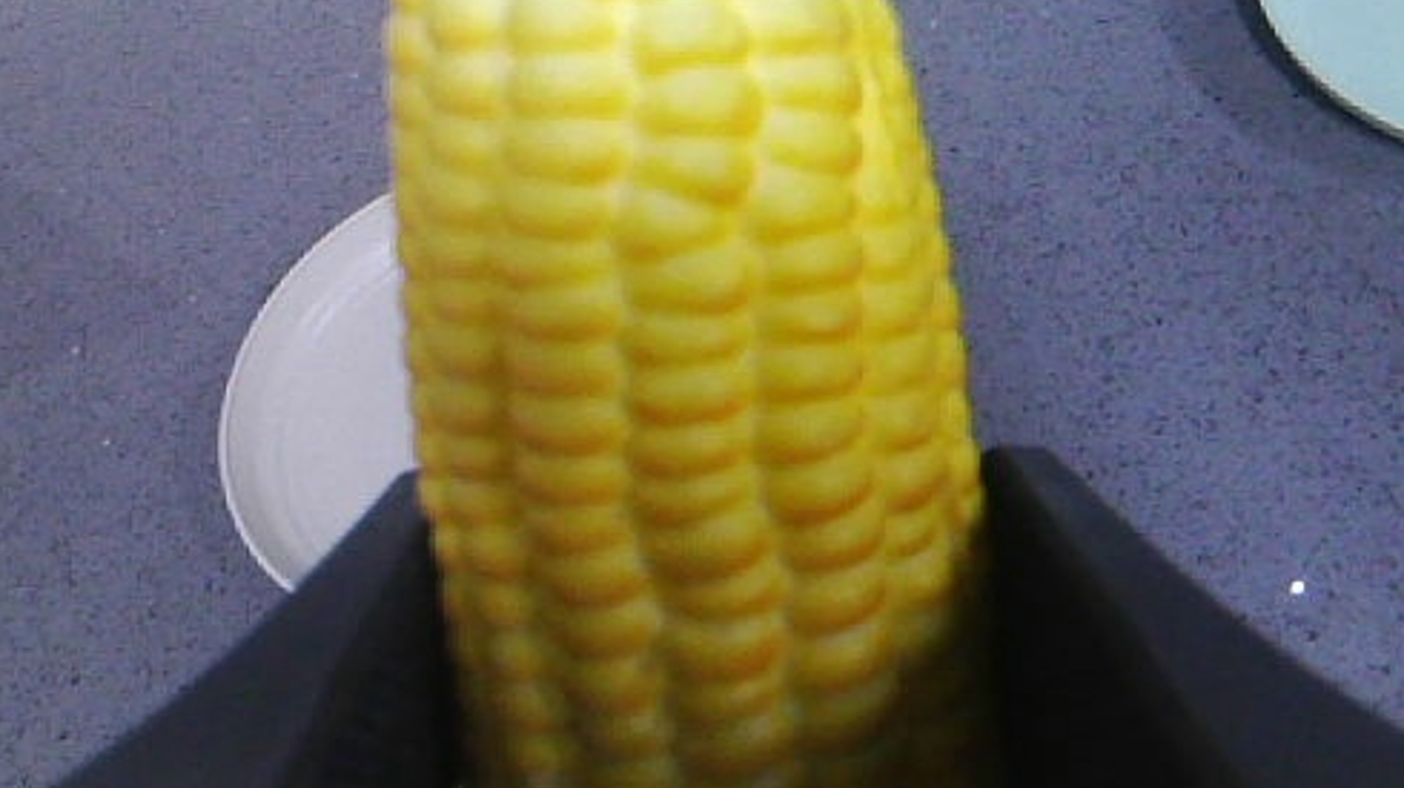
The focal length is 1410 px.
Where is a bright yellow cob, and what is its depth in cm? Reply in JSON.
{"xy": [686, 356], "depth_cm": 8.9}
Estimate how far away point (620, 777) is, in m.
0.071
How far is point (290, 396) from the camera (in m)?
0.544
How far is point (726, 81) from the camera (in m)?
0.088
